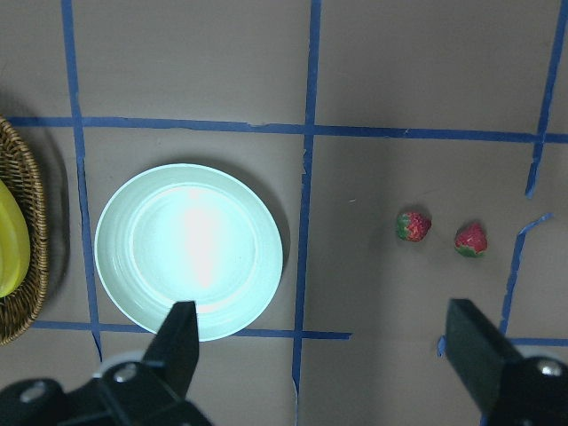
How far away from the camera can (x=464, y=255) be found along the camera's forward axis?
0.445 metres

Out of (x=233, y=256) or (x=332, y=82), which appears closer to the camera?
(x=332, y=82)

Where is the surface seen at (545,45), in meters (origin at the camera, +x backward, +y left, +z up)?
(-0.403, -0.248, 0.161)

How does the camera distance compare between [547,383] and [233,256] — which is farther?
[233,256]

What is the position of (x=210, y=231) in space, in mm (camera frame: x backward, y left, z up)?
(-448, 86, -22)

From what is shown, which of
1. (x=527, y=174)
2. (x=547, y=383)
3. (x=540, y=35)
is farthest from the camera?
(x=527, y=174)

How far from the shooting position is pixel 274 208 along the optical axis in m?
0.448

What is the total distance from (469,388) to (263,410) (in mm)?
446

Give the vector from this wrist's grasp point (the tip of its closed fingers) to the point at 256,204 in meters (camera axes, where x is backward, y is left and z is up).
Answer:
(-0.269, 0.047, 0.045)

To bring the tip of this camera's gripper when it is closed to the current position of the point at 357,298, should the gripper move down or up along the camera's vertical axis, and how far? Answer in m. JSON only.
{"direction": "down", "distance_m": 0.062}

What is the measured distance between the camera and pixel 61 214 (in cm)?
45.1

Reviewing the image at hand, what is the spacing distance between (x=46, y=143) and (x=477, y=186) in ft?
1.492

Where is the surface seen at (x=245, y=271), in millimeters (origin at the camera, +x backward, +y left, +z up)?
(-458, 50, -66)

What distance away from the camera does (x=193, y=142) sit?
43.0 cm

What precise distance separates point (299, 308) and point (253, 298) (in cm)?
5.8

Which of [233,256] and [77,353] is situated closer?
[233,256]

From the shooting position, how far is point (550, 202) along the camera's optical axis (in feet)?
1.463

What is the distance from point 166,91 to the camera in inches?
16.40

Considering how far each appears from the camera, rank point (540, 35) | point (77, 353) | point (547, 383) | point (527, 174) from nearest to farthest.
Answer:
point (547, 383) < point (540, 35) < point (527, 174) < point (77, 353)

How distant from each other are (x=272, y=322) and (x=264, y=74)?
0.275 metres

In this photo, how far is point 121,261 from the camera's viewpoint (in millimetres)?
450

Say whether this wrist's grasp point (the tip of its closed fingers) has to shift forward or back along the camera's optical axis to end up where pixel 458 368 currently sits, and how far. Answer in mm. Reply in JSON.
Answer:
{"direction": "back", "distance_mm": 24}

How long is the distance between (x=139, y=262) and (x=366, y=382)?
30.5 centimetres

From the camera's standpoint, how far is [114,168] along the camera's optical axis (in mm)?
437

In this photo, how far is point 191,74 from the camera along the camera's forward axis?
0.412m

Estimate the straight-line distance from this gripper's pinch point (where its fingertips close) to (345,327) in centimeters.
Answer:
34.5

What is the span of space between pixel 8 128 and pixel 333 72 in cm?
31.7
